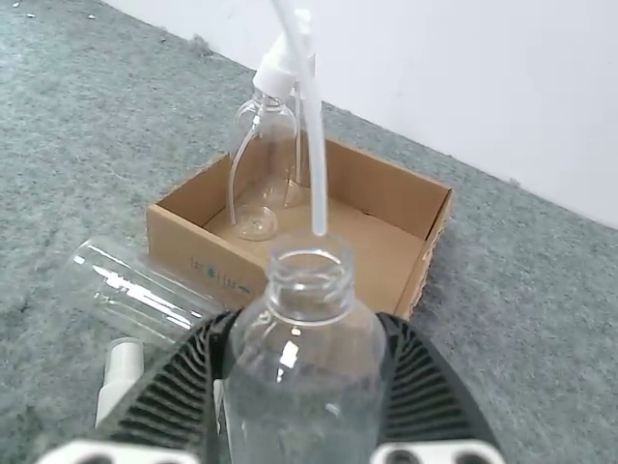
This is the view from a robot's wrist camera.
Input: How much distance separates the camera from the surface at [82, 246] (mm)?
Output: About 304mm.
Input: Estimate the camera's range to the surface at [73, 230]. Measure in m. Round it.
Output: About 0.31m.
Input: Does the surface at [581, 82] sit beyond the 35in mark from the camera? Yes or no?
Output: No.
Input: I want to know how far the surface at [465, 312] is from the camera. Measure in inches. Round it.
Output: About 13in.
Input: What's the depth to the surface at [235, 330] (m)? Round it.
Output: About 0.11m.
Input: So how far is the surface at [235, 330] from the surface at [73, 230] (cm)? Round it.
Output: About 26cm.
